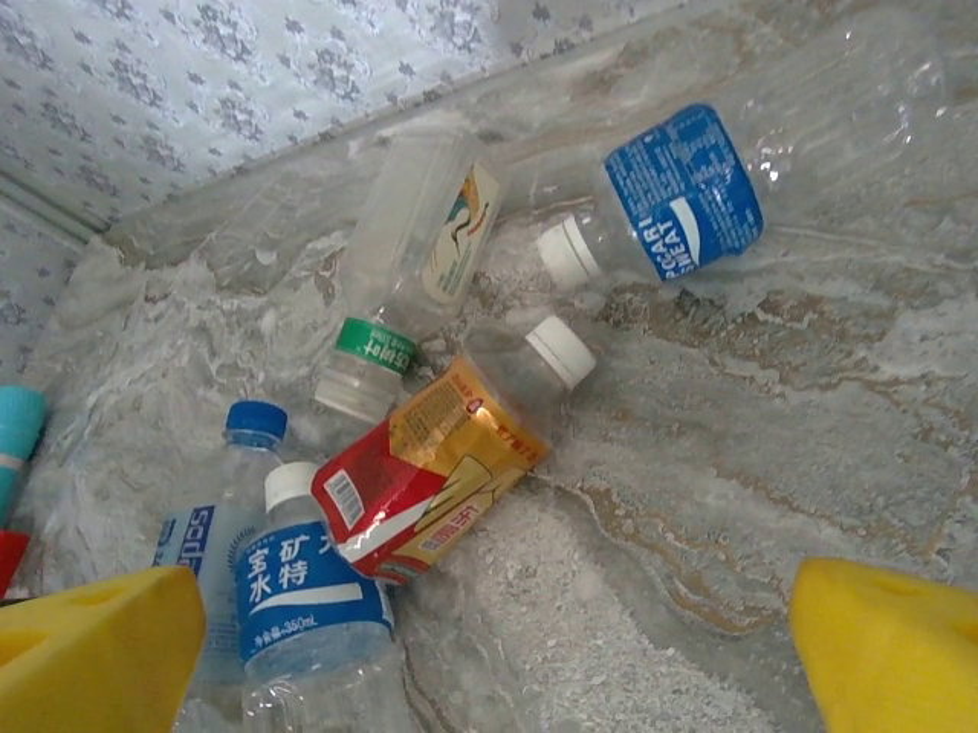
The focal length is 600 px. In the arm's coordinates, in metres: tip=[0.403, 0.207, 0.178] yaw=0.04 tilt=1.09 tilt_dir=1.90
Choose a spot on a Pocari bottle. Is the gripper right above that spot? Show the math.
Pocari bottle: at (673, 199)
Spot straight below the gripper: (713, 673)
Error right in the image ≈ 0.031 m, after correcting for the viewing angle (in raw pixels, the point is left of the landing spot)
Error up in the image ≈ 0.161 m
Image right, in the arm's axes = (cos(yaw), sin(yaw)) = (cos(0.04), sin(0.04)) = (0.999, 0.040)
Image up, in the arm's axes = (-sin(yaw), cos(yaw)) = (-0.040, 0.999)
Move = error right × image right + error up × image up = 0.031 × (0.999, 0.040) + 0.161 × (-0.040, 0.999) = (0.025, 0.162) m
Target = tip + move = (0.403, 0.207) + (0.025, 0.162) = (0.428, 0.369) m
Length of the move = √(0.025² + 0.162²) = 0.164 m
Lined up (within 0.02 m)? 0.164 ≥ 0.02, so no
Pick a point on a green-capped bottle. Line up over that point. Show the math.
Green-capped bottle: at (398, 290)
Spot straight below the gripper: (713, 673)
Error right in the image ≈ -0.107 m
Error up in the image ≈ 0.176 m
Image right, in the arm's axes = (cos(yaw), sin(yaw)) = (cos(0.04), sin(0.04)) = (0.999, 0.040)
Image up, in the arm's axes = (-sin(yaw), cos(yaw)) = (-0.040, 0.999)
Move = error right × image right + error up × image up = -0.107 × (0.999, 0.040) + 0.176 × (-0.040, 0.999) = (-0.114, 0.172) m
Target = tip + move = (0.403, 0.207) + (-0.114, 0.172) = (0.289, 0.379) m
Length of the move = √((-0.114)² + 0.172²) = 0.206 m
Lined up to begin with (within 0.02 m)? 0.206 ≥ 0.02, so no
